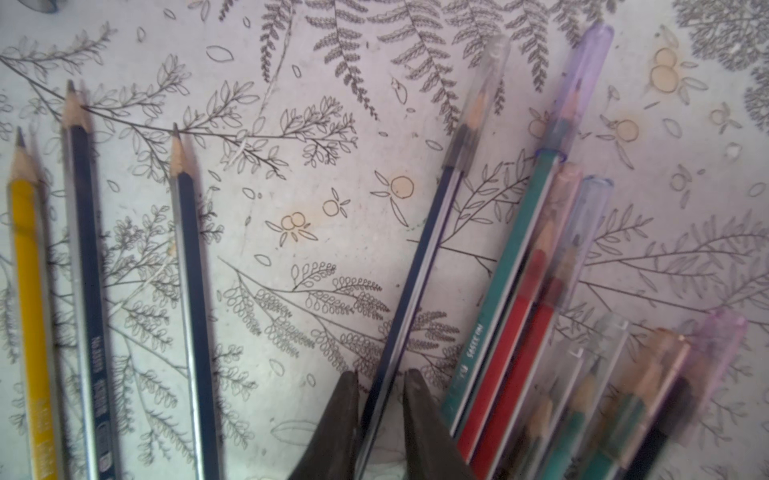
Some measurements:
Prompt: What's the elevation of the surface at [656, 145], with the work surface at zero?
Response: 0.000 m

